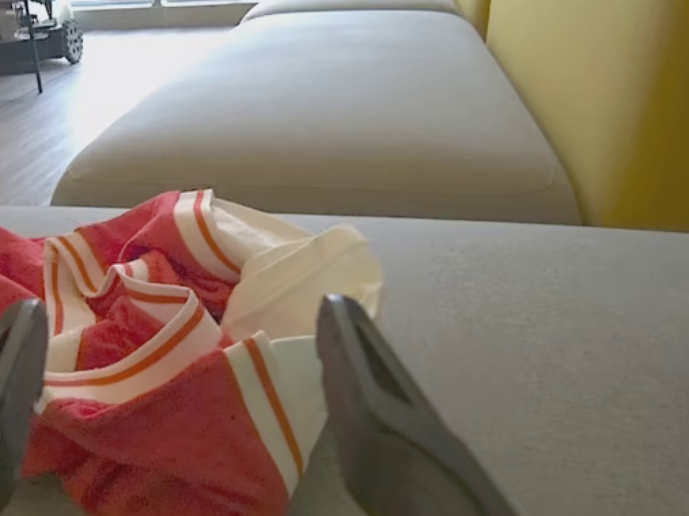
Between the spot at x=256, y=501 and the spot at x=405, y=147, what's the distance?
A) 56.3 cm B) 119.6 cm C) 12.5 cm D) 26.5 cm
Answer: A) 56.3 cm
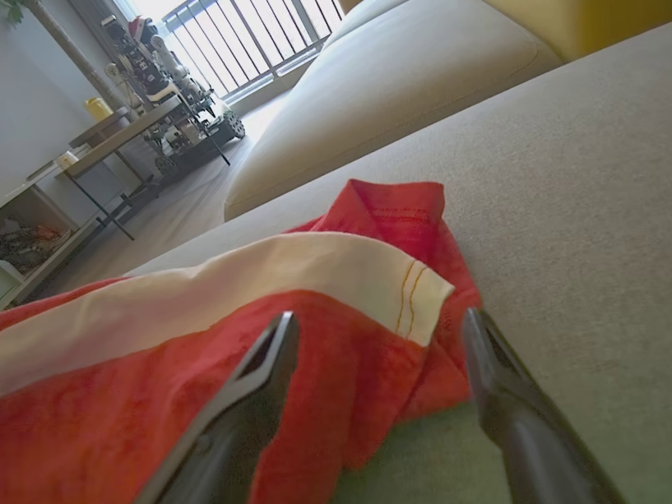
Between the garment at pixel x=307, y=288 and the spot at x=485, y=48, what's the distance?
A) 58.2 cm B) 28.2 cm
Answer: A) 58.2 cm
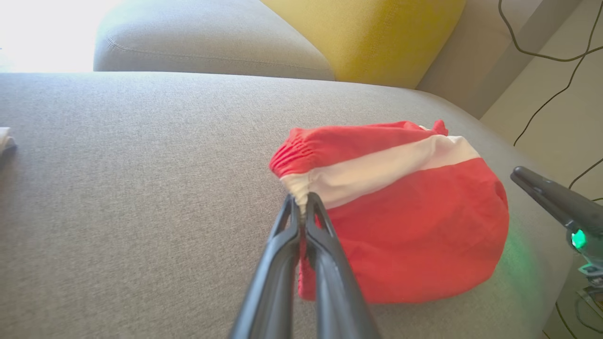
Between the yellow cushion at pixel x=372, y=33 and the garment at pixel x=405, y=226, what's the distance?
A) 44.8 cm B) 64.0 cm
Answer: B) 64.0 cm
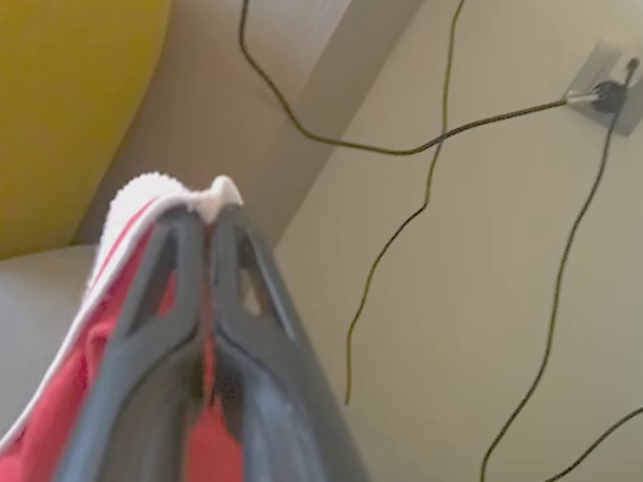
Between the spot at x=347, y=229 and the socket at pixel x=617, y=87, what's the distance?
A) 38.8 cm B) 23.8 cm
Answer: A) 38.8 cm
